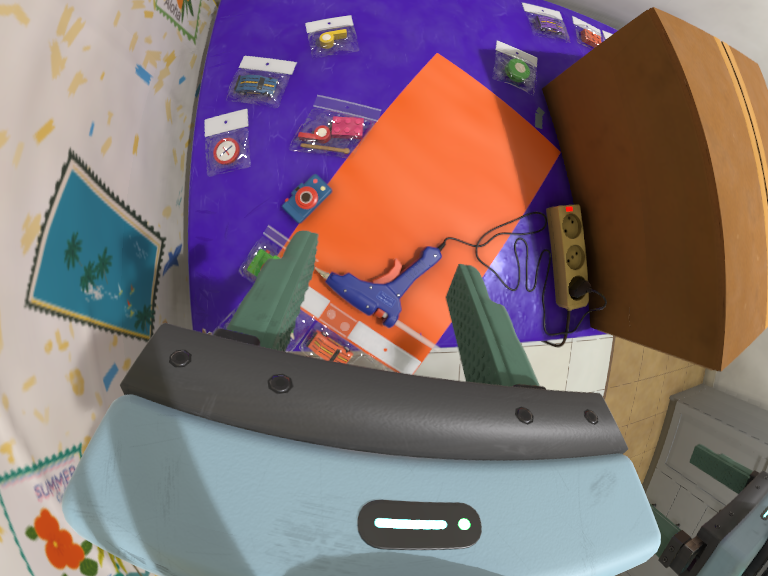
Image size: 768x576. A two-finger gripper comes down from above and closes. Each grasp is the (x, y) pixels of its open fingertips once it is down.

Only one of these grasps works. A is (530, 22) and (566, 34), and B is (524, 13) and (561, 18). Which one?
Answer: A

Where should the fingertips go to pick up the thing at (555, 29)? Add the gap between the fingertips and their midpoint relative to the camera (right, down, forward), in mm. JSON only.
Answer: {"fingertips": [[529, 13], [564, 42]], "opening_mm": 81, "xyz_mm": [288, -459, 414]}

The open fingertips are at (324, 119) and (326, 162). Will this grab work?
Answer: Yes

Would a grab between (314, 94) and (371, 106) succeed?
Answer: No

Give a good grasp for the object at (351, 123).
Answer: [[328, 159], [331, 112]]

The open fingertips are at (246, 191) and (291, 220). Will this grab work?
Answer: No

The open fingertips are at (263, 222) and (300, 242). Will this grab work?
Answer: No

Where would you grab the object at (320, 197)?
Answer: [[291, 182], [322, 214]]

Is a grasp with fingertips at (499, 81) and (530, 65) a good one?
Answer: Yes

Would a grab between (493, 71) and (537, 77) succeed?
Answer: No

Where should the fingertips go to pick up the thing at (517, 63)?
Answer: [[513, 54], [517, 92]]

